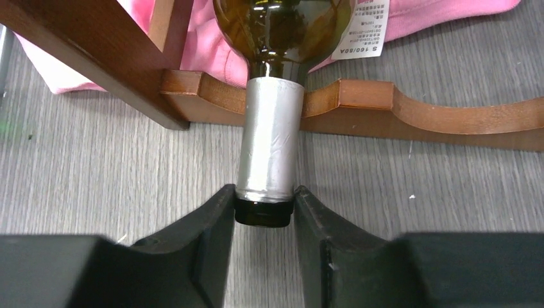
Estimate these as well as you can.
What lateral correction lines the TCP up with the scalloped rail at (356, 107)?
=> right: 45 mm
distance from fingertips to the bottle at (282, 33)?
=> around 78 mm
How far ahead of the fingertips is the scalloped rail at (356, 107), measured along the gripper's pointing direction?
=> around 21 mm
